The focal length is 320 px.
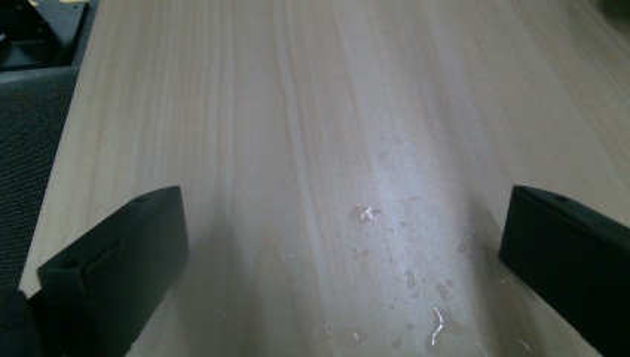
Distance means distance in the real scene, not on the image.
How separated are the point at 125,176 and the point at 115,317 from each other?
0.060 meters

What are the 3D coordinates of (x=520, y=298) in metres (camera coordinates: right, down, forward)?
(0.058, 0.033, 0.090)

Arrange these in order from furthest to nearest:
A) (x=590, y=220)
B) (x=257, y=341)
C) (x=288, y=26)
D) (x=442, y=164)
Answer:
(x=288, y=26) > (x=442, y=164) > (x=257, y=341) > (x=590, y=220)

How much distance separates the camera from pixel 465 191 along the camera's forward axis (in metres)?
0.105

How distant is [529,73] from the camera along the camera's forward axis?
0.128 metres

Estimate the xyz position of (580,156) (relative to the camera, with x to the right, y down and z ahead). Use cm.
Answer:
(9.2, -0.8, 11.0)

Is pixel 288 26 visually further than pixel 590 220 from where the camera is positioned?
Yes

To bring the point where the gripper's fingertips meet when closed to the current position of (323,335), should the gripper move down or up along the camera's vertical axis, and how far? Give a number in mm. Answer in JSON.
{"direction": "down", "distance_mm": 33}

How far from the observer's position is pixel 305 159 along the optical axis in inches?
4.36

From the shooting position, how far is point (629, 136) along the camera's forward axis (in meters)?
0.114

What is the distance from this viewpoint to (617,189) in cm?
10.4

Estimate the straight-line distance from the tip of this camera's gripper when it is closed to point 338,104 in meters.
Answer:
0.037

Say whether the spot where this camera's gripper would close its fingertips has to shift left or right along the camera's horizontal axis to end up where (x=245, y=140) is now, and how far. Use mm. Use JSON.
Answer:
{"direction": "left", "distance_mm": 33}

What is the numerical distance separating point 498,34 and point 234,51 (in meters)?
0.113

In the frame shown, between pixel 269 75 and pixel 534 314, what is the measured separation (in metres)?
0.118

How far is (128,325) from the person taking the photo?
0.214ft

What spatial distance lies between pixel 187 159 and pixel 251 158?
2.2 cm

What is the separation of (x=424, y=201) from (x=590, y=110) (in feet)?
0.252

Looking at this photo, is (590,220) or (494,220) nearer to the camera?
(590,220)

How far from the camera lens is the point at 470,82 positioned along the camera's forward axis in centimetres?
12.6

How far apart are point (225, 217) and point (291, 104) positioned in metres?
0.049

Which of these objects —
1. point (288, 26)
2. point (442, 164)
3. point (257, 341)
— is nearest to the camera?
point (257, 341)

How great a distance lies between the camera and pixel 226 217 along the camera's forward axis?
0.101 meters

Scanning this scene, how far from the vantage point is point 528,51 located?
0.133 meters

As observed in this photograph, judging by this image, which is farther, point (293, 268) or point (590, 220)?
point (293, 268)

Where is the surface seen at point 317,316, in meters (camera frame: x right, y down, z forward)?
(0.001, 0.037, 0.088)

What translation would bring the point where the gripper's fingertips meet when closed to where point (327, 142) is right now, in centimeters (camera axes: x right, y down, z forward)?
(-0.4, -2.1, 0.1)
